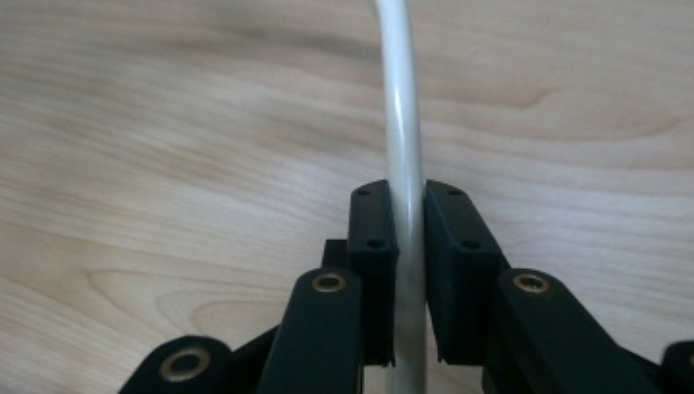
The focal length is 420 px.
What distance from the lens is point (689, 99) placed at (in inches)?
6.53

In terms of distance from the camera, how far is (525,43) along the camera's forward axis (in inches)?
7.36

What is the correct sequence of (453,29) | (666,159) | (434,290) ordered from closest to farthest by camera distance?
(434,290) → (666,159) → (453,29)

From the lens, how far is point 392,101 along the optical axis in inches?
4.20

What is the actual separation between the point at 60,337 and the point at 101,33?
0.15 m

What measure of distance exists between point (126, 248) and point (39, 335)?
0.04 meters

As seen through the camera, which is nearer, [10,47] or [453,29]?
[453,29]

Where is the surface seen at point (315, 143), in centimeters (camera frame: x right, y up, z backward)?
(-1.3, 2.2, -17.6)

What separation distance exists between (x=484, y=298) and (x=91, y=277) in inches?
5.85

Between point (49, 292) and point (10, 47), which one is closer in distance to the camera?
point (49, 292)

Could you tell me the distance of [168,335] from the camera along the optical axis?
5.83 inches

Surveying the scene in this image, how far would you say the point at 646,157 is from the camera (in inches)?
6.19

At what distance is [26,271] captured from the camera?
0.540 ft

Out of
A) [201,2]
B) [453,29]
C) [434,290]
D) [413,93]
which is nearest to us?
[434,290]

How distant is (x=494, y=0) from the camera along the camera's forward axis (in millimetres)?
200

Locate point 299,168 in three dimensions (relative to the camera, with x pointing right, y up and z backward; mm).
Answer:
(-19, 11, -171)

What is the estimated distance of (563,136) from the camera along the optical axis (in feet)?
0.54

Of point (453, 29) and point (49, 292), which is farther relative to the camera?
point (453, 29)

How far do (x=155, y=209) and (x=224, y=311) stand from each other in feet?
0.17

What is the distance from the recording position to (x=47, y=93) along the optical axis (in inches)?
8.02

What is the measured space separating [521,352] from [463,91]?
0.454 ft

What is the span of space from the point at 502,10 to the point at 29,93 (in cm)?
22.9

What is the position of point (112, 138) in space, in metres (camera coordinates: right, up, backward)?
(-0.103, 0.026, -0.188)
